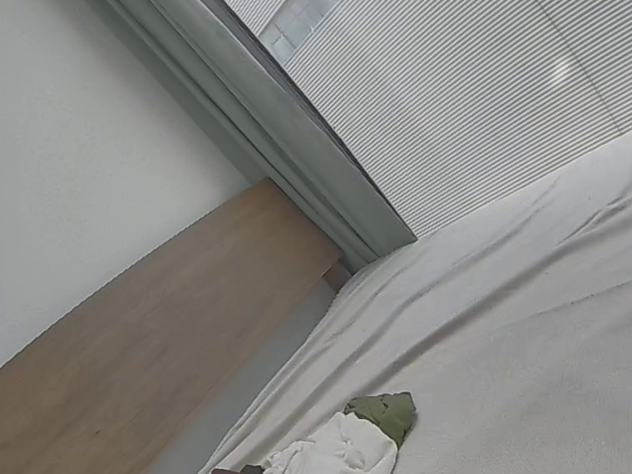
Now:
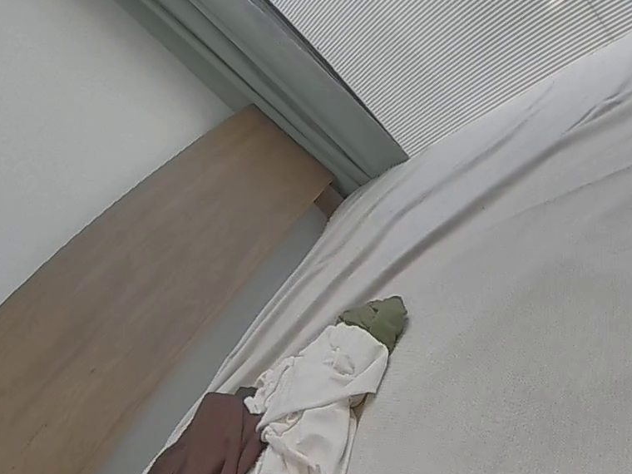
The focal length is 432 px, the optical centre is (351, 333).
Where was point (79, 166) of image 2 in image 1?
[98, 227]
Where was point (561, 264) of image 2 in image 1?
[565, 377]
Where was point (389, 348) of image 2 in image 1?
[398, 444]
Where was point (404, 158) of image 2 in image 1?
[412, 239]
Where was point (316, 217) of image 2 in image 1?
[323, 292]
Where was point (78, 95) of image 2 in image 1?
[102, 155]
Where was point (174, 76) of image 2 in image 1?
[195, 144]
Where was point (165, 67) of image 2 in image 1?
[187, 135]
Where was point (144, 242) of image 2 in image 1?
[156, 308]
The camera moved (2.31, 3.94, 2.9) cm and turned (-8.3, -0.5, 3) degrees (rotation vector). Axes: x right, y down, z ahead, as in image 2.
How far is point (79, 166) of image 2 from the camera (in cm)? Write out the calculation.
Match in image 1: (98, 227)
Lens distortion: too large to triangulate
Depth by eye ≈ 100.7 cm
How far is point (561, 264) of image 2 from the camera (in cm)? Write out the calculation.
Match in image 1: (565, 377)
Lens distortion: too large to triangulate
Depth by eye ≈ 38.7 cm
